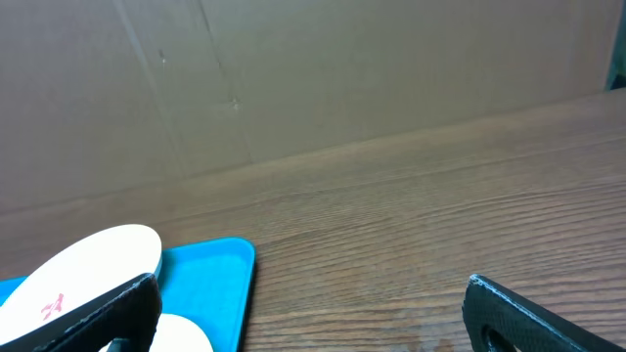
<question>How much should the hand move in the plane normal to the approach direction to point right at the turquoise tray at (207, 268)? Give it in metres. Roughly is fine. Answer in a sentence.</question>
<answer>Move 0.12 metres to the left and 0.19 metres down.</answer>
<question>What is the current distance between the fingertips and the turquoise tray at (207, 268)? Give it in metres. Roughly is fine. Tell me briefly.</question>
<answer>About 0.32 metres.</answer>
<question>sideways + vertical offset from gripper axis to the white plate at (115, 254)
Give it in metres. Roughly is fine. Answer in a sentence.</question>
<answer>To line the gripper up with the white plate at (115, 254) in its own frame, it should move 0.26 metres to the left and 0.20 metres down.</answer>
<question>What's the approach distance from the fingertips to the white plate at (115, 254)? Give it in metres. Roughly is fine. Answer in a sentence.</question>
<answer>That'd be 0.27 metres.</answer>
